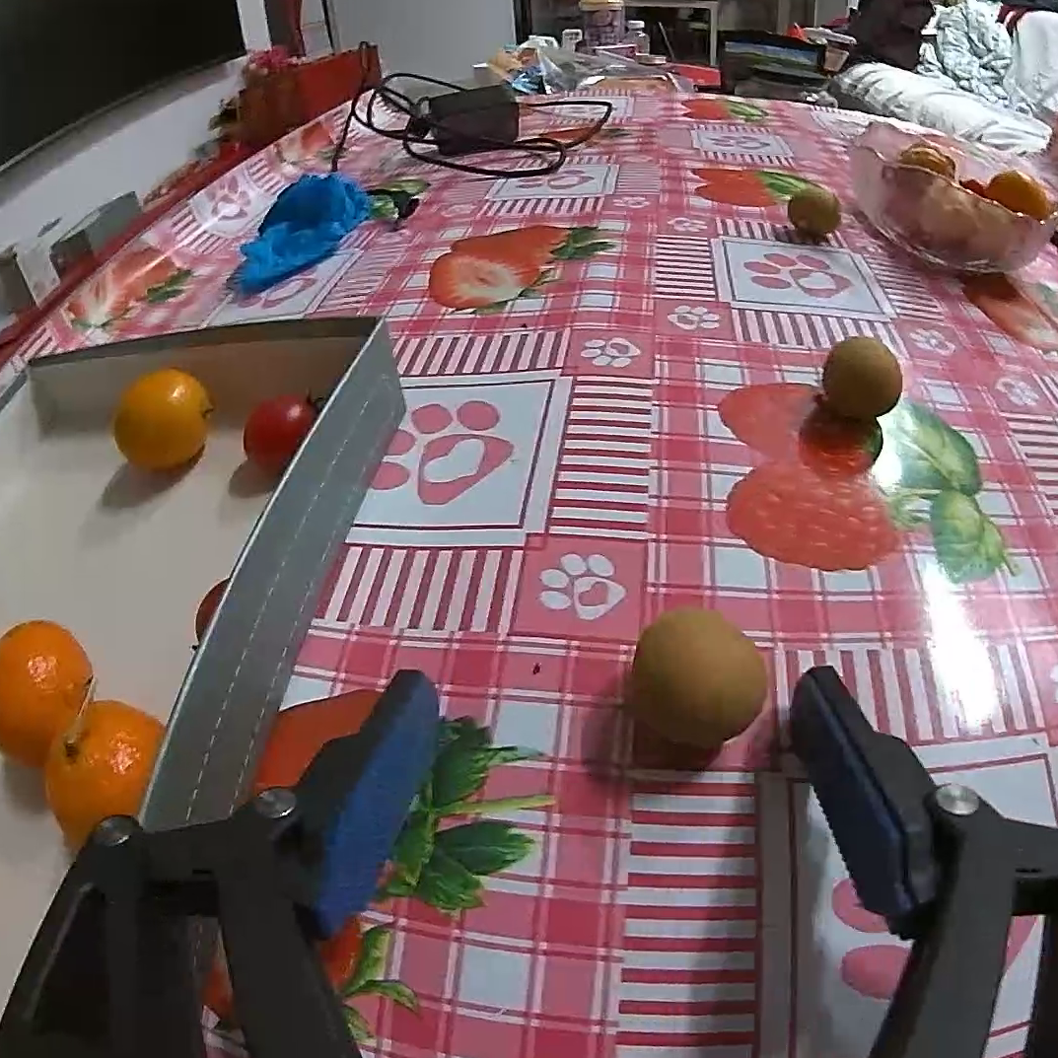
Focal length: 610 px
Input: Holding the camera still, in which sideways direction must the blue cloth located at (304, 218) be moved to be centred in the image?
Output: Right
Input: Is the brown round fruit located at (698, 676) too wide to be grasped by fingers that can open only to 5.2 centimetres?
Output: Nope
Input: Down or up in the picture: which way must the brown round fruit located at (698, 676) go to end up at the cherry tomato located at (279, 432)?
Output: Up
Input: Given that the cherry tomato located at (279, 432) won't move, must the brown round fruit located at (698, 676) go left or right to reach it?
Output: Left
